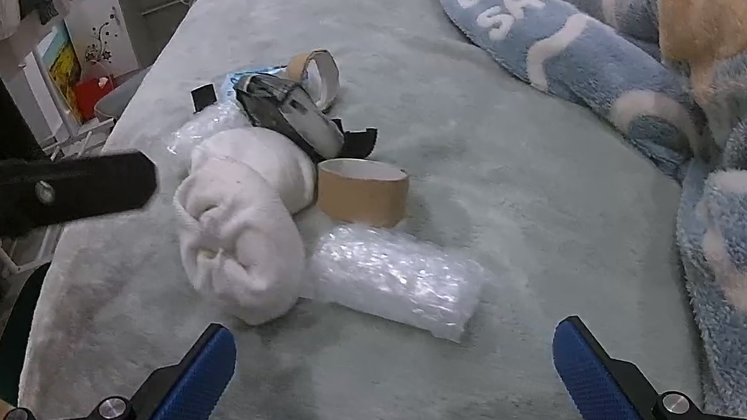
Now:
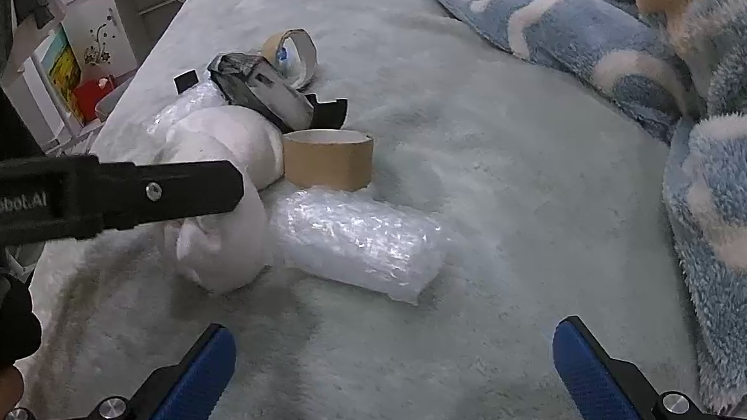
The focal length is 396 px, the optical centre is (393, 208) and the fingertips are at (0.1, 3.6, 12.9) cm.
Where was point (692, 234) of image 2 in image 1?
[705, 277]
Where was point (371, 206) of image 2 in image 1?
[415, 245]
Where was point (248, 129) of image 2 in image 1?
[278, 155]
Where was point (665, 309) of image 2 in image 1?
[676, 342]
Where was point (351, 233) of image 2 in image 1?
[399, 274]
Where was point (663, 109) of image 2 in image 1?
[676, 148]
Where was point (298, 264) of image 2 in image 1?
[341, 299]
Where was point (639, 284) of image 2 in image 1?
[653, 320]
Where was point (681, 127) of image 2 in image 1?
[693, 168]
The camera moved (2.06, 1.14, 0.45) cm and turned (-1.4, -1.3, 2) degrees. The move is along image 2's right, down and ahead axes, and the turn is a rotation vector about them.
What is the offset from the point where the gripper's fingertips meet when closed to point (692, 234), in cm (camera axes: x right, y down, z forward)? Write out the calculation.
Match in image 1: (705, 277)
Lens distortion: too large to triangulate
Depth ~ 11.9 cm
Right of the camera ~ 11.5 cm
Down from the camera ~ 1.0 cm
From the fingertips = (right, down, depth) - fingertips = (11.5, 1.0, 11.9) - (0.1, 3.6, 12.9) = (11.4, -2.6, -1.0) cm
Between the fingers? no
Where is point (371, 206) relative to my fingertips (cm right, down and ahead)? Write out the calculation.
Match in image 1: (415, 245)
Lens distortion: small
Without the rotation = (415, 245) rotated by (1.4, 1.3, -2) degrees = (425, 234)
Shift in x = 425 - 371 = 54 px
Pixels from centre = 425 - 393 = 32 px
Depth = (focal length * move right - pixels from centre * move ahead) / shift = (396 * 2.06 - 32 * 0.45) / 54 = (815.76 - 14.4) / 54 = 801.36 / 54 = 14.8 cm
Right of the camera = (x - centre x) * depth / focal length = (371 - 393) * 14.8 / 396 = -0.8 cm
Down from the camera = (y - centre y) * depth / focal length = (206 - 208) * 14.8 / 396 = -0.1 cm
From the fingertips = (right, down, depth) - fingertips = (-0.8, -0.1, 14.8) - (0.1, 3.6, 12.9) = (-0.9, -3.7, 1.9) cm
Between the fingers? no
